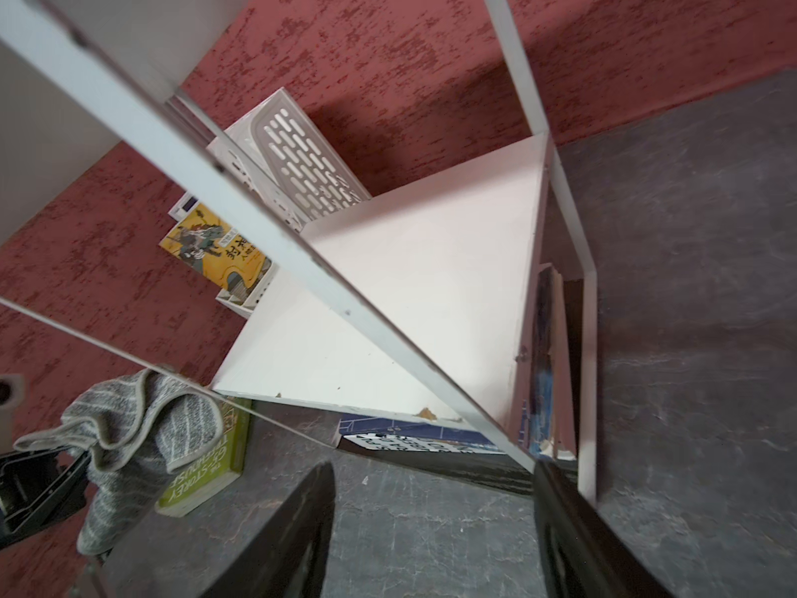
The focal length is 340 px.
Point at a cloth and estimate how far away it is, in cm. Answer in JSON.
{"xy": [143, 422], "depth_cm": 30.6}
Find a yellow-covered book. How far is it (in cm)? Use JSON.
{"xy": [203, 241], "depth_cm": 59.8}
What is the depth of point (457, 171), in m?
0.281
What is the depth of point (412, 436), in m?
0.292
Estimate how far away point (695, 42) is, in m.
0.395
